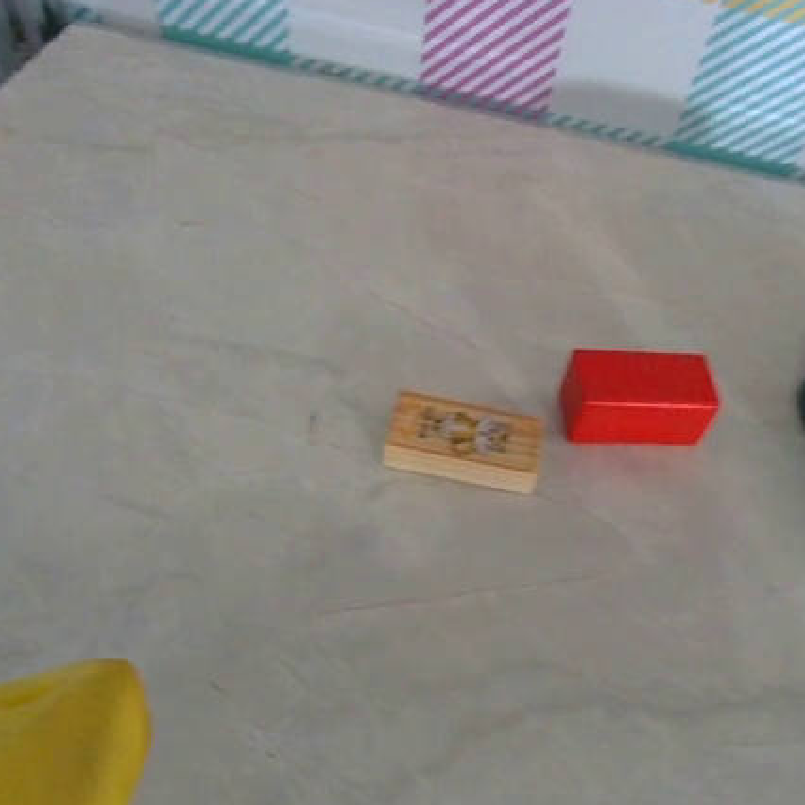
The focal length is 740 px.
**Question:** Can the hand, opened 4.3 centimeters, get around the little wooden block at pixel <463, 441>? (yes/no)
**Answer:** Yes

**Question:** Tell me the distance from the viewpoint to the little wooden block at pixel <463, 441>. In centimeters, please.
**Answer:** 29.0 centimeters

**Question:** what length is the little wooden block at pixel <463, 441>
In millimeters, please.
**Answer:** 60 millimeters

